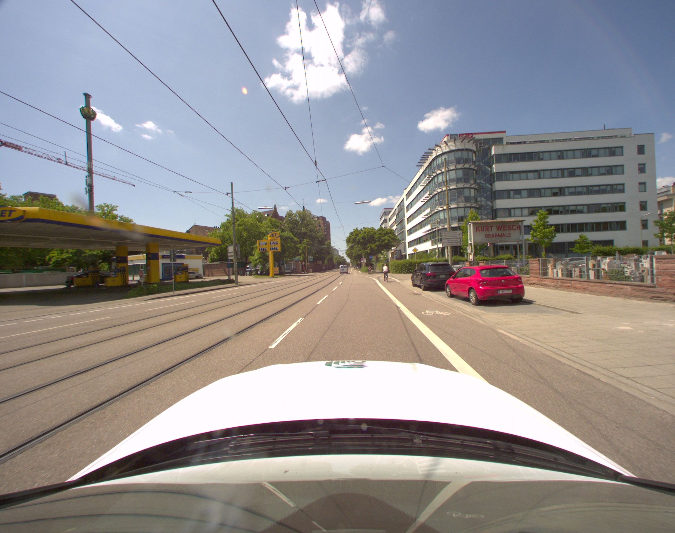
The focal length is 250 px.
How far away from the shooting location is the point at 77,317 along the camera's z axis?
9.62m

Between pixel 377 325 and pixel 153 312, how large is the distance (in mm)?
8853

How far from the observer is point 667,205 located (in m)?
67.0

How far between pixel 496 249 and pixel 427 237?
38.7 ft

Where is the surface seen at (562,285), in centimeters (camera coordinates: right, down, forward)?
(924, 84, 1061)

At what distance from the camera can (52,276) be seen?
1583 inches

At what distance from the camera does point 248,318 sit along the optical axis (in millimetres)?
7907

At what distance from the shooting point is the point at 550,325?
5845mm

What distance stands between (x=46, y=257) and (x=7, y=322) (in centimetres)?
5317

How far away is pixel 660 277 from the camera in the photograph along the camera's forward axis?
23.1 feet

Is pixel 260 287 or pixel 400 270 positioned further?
pixel 400 270

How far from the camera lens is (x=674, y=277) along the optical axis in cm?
671

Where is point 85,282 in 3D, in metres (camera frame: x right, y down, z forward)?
(-28.51, 1.90, 28.08)

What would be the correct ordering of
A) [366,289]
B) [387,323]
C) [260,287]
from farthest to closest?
[260,287]
[366,289]
[387,323]

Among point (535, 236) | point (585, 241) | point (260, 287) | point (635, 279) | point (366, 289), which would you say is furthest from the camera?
point (585, 241)

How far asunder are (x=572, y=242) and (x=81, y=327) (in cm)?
5814

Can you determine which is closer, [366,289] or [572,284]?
[572,284]

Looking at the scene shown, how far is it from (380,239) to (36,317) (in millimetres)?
41165

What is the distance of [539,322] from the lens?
617 cm

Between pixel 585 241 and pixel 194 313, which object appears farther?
pixel 585 241

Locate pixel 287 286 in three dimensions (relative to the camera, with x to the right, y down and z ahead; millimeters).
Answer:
(-4769, 1818, 21928)

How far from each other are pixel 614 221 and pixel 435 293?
1971 inches

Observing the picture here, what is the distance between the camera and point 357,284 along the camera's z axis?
71.1 ft
